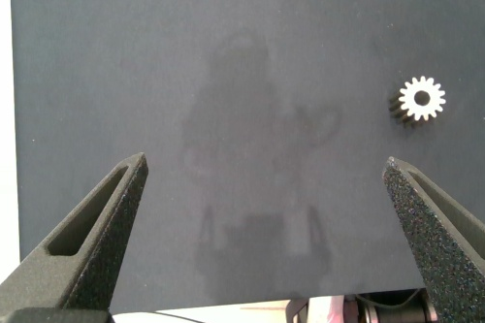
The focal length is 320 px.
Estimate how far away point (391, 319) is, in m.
0.858
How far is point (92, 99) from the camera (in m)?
0.339
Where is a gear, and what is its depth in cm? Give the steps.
Position in the image: (417, 102)
Edges: (402, 88), (435, 116)
Size in the image = √((435 - 402)² + (116 - 88)²) = 43 px
Physical size ≈ 4.0 cm
Distance = focal length · physical size / size in the image = 320 · 4.0 / 43 = 29.8 cm
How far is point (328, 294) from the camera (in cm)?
30.7
